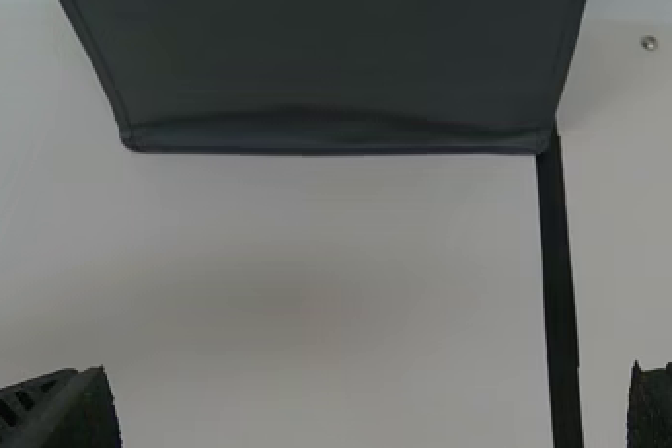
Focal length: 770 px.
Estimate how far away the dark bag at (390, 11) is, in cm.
43.1
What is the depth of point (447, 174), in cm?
52.6
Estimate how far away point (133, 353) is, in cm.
46.0
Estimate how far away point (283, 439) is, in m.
0.442
